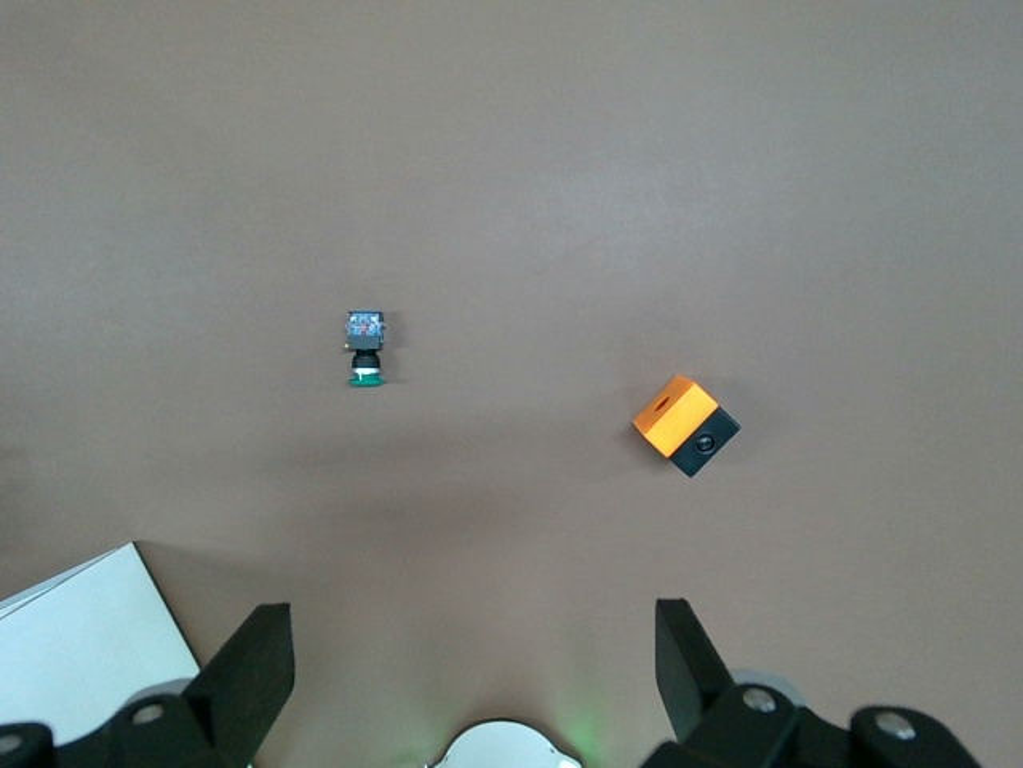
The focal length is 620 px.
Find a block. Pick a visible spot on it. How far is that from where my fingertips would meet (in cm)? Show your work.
Where the fingertips would meet: pixel (474, 611), depth ≈ 16.4 cm
Block: pixel (683, 423), depth ≈ 60.0 cm
Forward = object depth − fingertip depth = 60.0 − 16.4 = 43.6 cm
Right of the fingertips ≈ 17.4 cm
Down from the fingertips ≈ -2.4 cm
Total distance = √(forward² + right² + down²) = √(43.6² + 17.4² + (-2.4)²) = 47.0 cm
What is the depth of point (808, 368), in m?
0.665
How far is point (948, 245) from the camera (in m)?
0.642
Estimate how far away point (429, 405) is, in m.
0.682
